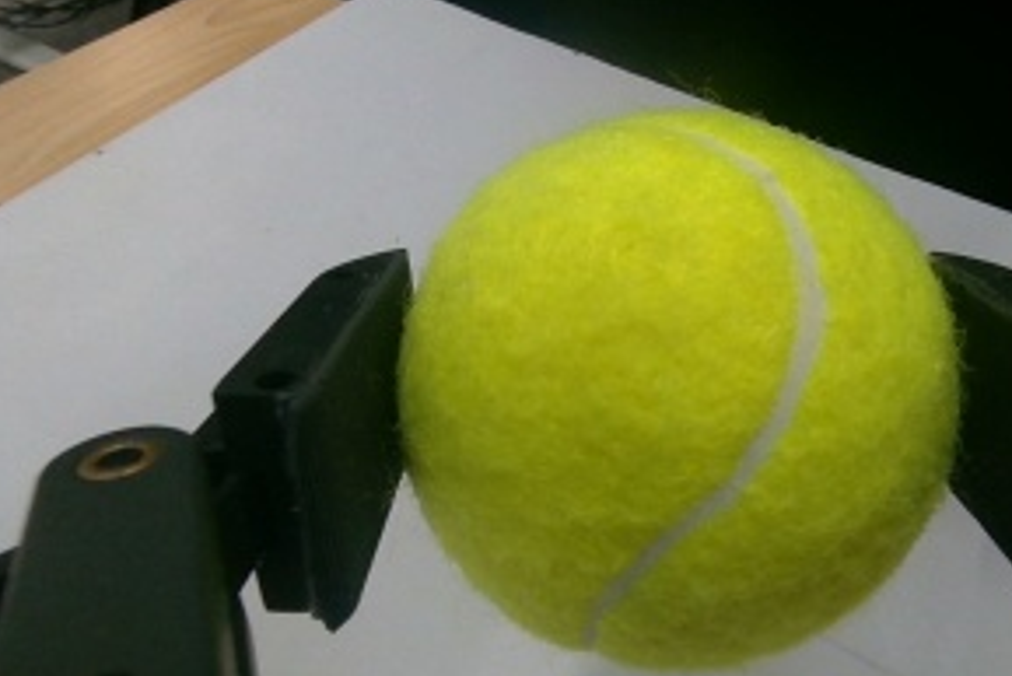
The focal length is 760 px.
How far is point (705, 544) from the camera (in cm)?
7.7
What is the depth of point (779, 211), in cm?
8.0
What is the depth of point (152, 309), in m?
0.27
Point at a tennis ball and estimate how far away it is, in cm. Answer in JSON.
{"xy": [681, 387], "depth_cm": 7.4}
